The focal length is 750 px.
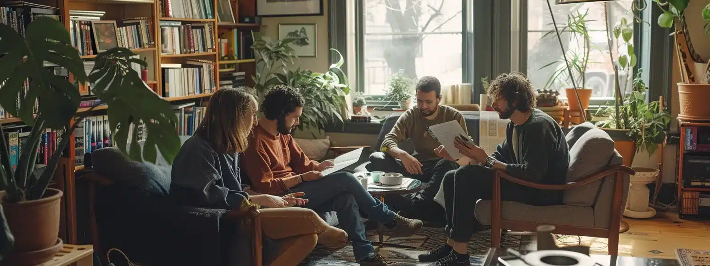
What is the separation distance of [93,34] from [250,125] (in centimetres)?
141

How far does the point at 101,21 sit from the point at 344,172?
1688 millimetres

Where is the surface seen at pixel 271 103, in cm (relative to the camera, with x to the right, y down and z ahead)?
(-44, -15, 395)

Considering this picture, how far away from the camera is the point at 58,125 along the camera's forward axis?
7.44ft

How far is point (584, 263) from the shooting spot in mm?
3002

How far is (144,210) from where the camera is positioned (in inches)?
130

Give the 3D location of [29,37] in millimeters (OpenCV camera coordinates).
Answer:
(-992, -290, 2297)

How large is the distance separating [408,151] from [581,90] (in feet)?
4.80

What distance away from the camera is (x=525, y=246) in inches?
132

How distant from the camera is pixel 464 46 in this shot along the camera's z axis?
6.02 m

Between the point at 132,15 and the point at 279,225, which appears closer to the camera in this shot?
the point at 279,225

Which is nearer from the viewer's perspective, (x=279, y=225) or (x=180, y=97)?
(x=279, y=225)

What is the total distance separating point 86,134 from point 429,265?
203 cm

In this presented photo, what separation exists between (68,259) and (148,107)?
1.82ft

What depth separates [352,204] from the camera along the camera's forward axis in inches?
155

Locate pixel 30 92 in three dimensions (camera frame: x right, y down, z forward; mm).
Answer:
(-982, -123, 2282)

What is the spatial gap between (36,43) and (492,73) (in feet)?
13.6

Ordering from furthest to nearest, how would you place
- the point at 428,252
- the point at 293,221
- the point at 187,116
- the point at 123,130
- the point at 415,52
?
1. the point at 415,52
2. the point at 187,116
3. the point at 428,252
4. the point at 293,221
5. the point at 123,130

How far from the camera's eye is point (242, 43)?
6.01 meters

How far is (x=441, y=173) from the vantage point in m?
4.78

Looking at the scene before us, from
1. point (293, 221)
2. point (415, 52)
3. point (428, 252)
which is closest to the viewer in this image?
point (293, 221)

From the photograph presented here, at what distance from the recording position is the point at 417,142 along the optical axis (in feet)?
16.6

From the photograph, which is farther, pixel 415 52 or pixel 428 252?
pixel 415 52
